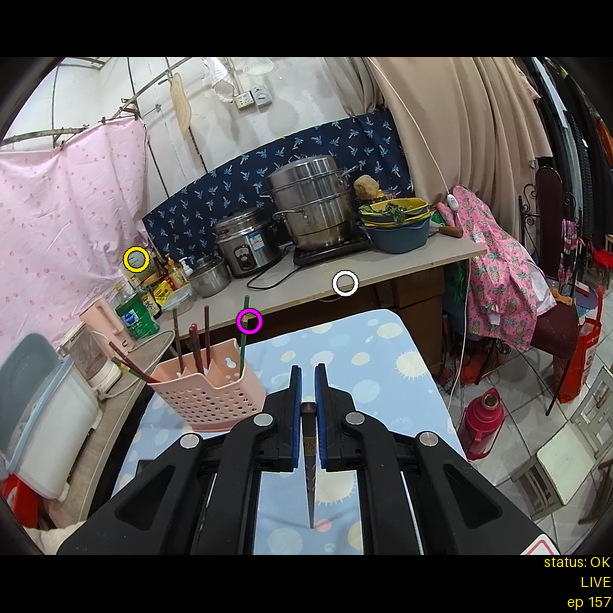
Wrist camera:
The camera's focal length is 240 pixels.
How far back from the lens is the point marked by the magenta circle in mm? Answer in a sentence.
The image puts the point marked by the magenta circle at a depth of 753 mm.
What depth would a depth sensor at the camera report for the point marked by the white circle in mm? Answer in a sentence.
From the lens, the point marked by the white circle is about 661 mm away.
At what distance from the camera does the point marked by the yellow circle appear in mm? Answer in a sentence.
The distance between the lens and the point marked by the yellow circle is 1034 mm.
